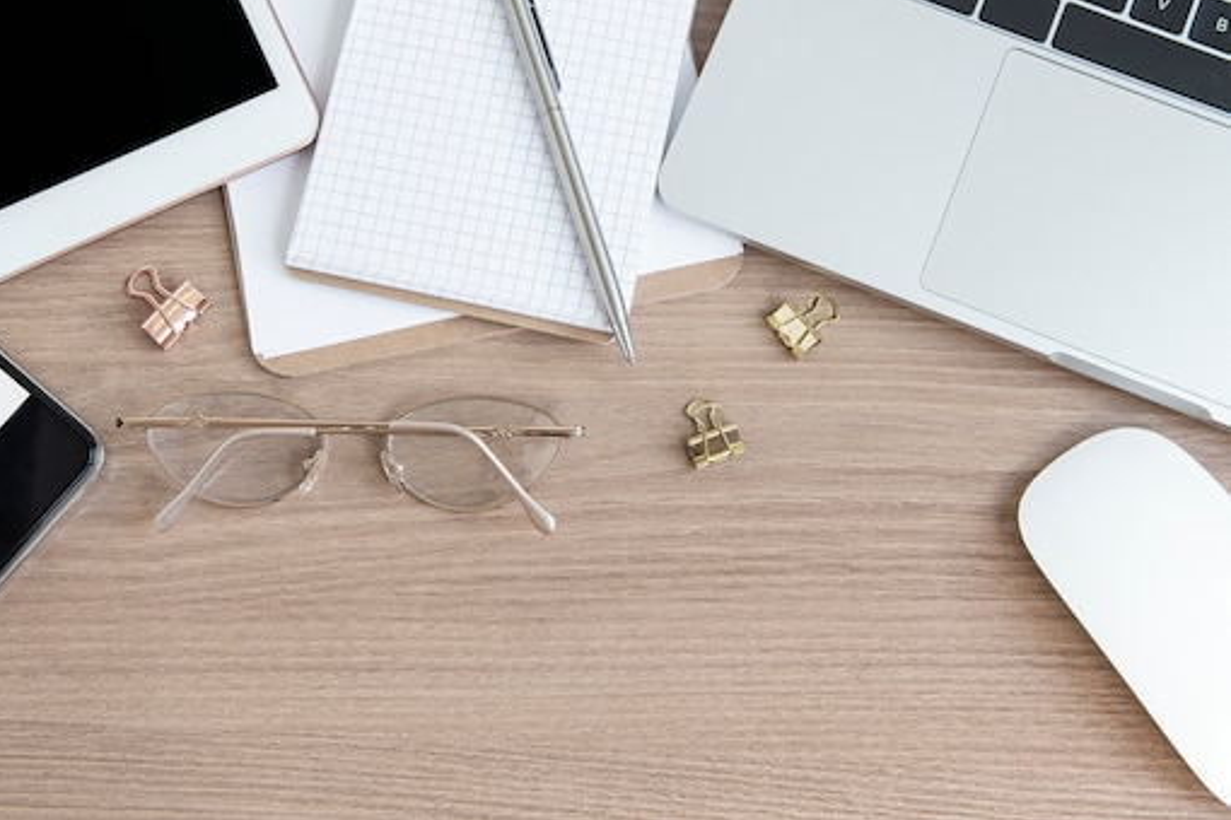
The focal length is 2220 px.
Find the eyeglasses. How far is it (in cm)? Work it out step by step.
Pixel: (300, 452)
Edges: (117, 423), (580, 432)
Apparent size = sqrt((580 - 117)^2 + (432 - 423)^2) = 463 px
Actual size ≈ 13.9 cm
Distance = focal length * actual size / apparent size = 2220 * 13.9 / 463 = 66.6 cm
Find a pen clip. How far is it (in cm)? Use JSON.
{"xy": [539, 30], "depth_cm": 67.4}
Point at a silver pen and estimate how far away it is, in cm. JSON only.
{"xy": [561, 145], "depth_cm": 66.7}
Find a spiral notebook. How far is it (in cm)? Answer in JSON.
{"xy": [467, 92], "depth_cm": 67.6}
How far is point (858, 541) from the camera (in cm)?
66.8
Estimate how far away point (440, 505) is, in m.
0.664
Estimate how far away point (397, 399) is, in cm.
67.4
